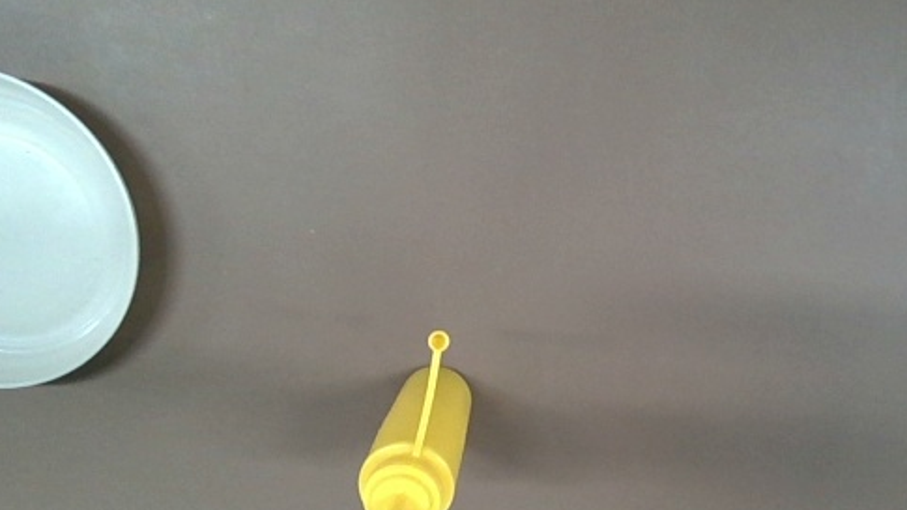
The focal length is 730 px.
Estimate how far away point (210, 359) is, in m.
0.485
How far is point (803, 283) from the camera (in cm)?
47.7
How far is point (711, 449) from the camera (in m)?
0.501
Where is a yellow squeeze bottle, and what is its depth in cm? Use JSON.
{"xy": [410, 467], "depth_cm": 34.0}
